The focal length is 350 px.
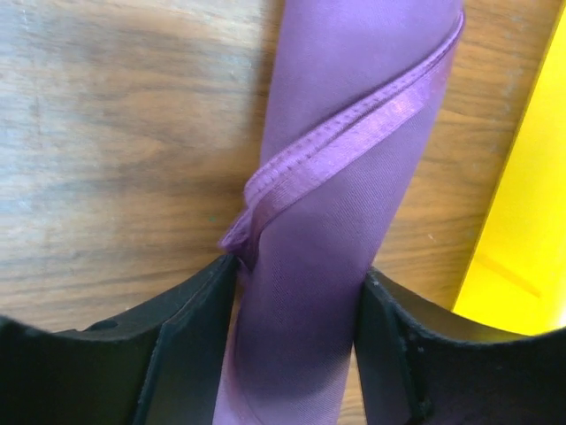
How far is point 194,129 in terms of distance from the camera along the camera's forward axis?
0.13m

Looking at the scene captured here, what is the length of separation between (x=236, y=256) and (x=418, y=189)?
0.316 feet

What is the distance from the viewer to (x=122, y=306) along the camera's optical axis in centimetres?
14.5

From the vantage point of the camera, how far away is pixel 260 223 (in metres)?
0.13

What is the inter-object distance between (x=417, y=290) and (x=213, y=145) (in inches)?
5.59

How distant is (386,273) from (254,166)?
0.10m

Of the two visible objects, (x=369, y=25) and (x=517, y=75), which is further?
(x=517, y=75)

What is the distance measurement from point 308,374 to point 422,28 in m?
0.13

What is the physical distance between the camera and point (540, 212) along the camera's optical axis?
0.528 ft

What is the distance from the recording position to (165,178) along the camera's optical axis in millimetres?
131

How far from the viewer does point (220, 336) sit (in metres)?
0.13

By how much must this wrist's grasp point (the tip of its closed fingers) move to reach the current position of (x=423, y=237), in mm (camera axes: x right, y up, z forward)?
(73, 7, 37)

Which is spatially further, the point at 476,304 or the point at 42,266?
the point at 476,304

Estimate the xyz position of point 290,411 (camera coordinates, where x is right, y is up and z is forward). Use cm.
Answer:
(0.0, -8.0, 14.2)

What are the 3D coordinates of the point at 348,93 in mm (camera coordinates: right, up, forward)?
(20, 42, 116)

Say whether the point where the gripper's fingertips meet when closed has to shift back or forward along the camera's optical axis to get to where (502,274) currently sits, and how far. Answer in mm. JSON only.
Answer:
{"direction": "forward", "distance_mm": 30}

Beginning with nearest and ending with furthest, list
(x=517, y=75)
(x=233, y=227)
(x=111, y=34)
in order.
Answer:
(x=111, y=34)
(x=233, y=227)
(x=517, y=75)

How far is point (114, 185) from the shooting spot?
4.97 inches

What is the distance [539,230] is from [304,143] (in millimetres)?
123

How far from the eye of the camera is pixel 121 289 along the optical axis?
5.58 inches

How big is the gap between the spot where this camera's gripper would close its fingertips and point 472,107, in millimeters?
115

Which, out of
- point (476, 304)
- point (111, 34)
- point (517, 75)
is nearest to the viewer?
point (111, 34)

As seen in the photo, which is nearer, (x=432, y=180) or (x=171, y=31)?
(x=171, y=31)

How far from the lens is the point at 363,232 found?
0.408 feet

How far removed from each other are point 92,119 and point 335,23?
0.09m

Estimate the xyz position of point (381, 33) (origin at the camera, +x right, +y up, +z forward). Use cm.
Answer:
(3.0, 6.1, 11.3)

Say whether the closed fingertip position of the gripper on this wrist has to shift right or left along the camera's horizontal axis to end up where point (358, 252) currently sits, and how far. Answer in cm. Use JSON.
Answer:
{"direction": "right", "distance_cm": 2.6}
